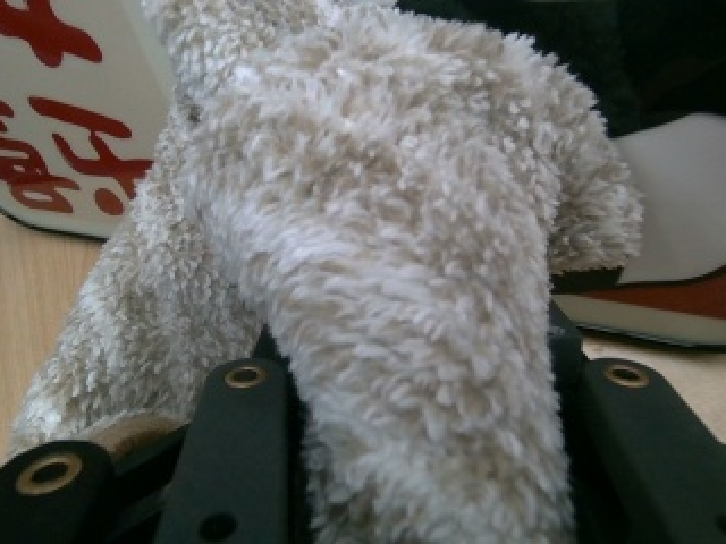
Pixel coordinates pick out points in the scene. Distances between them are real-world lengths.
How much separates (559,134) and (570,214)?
0.016 metres

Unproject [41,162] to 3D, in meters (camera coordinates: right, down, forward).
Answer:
(-0.126, -0.043, 0.193)

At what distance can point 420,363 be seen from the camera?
64 millimetres

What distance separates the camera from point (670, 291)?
0.453ft

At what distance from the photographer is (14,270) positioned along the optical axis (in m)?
0.220

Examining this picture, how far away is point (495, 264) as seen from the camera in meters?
0.072

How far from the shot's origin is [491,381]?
0.211 feet

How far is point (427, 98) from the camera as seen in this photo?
3.17 inches

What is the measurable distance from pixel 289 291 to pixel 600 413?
0.046m

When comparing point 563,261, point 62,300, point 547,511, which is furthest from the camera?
point 62,300

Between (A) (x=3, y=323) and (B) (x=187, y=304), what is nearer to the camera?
(B) (x=187, y=304)

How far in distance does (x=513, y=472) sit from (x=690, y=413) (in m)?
0.026

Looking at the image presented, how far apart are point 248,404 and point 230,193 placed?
0.034 metres

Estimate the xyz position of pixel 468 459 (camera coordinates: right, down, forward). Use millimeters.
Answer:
(13, 23, 61)

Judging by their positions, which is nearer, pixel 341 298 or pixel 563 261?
pixel 341 298

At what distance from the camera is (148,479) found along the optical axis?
6.9 centimetres

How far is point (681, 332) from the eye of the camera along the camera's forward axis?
0.449ft

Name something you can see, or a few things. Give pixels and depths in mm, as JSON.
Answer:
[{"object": "board", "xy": [35, 103], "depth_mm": 171}, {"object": "cloth", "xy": [395, 248], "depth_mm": 72}]
